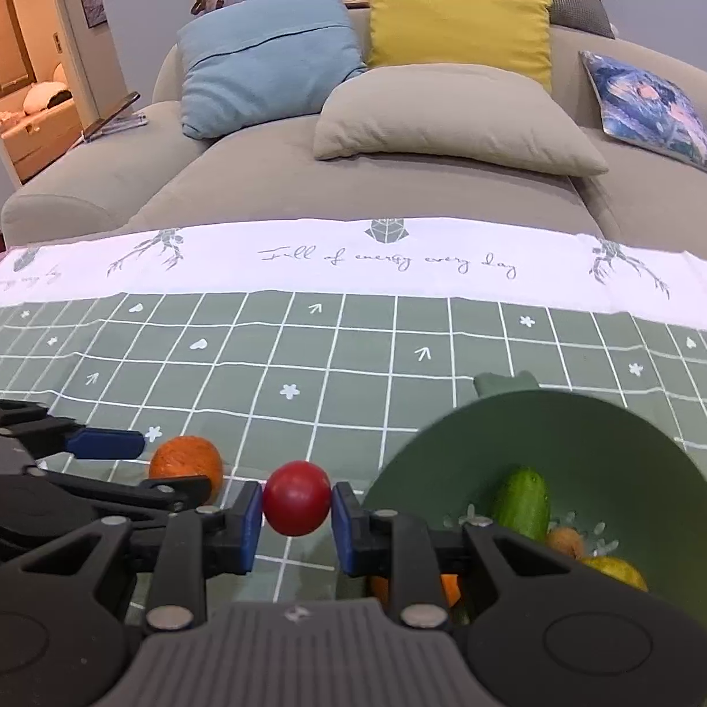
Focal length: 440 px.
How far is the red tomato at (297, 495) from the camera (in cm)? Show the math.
Physical size ≈ 2.6 cm
Edge pixels: (297, 461), (297, 536)
Size in the image = 536 - 461 = 75 px
Depth = focal length * physical size / size in the image = 440 * 2.6 / 75 = 15.3 cm
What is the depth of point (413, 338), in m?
0.34
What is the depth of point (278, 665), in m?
0.05
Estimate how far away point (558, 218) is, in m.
0.45
